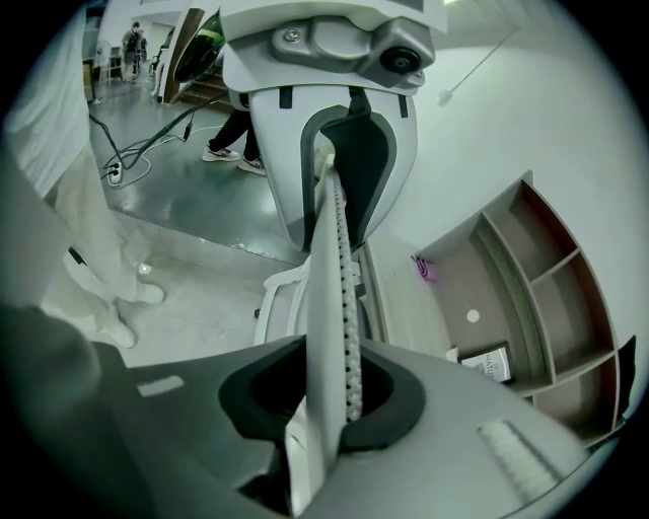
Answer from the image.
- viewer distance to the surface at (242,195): 0.864 m
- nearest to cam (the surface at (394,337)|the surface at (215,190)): the surface at (394,337)
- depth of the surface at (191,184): 0.695 m
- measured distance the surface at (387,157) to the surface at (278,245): 0.799 m
